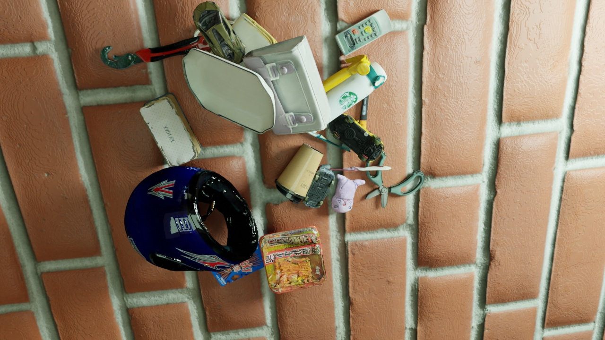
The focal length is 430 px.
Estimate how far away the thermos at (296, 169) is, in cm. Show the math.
Opposite edges: (318, 151), (284, 196)
Actual size across the view ≈ 14.5 cm
Size in pixels = sqrt((318 - 284)^2 + (196 - 151)^2) = 56 px
Depth = focal length * actual size / size in pixels = 430 * 14.5 / 56 = 111.3 cm
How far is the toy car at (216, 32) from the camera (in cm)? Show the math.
Opposite edges: (199, 3), (238, 64)
Actual size across the view ≈ 16.0 cm
Size in pixels = sqrt((238 - 199)^2 + (64 - 3)^2) = 72 px
Depth = focal length * actual size / size in pixels = 430 * 16.0 / 72 = 95.6 cm
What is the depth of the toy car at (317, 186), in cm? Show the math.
Opposite edges: (329, 165), (309, 207)
Actual size across the view ≈ 12.4 cm
Size in pixels = sqrt((329 - 309)^2 + (207 - 165)^2) = 47 px
Depth = focal length * actual size / size in pixels = 430 * 12.4 / 47 = 113.4 cm
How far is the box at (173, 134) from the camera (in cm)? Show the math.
Opposite edges: (153, 99), (187, 162)
Actual size across the view ≈ 17.6 cm
Size in pixels = sqrt((187 - 153)^2 + (162 - 99)^2) = 72 px
Depth = focal length * actual size / size in pixels = 430 * 17.6 / 72 = 105.1 cm
